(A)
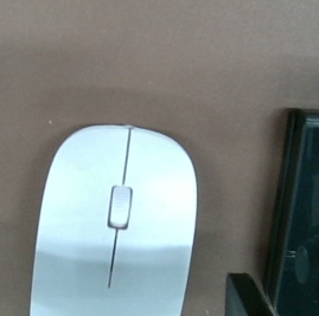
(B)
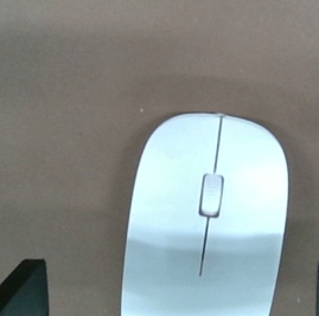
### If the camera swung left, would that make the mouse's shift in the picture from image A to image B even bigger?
yes

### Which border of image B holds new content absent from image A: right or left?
left

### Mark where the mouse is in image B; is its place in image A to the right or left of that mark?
left

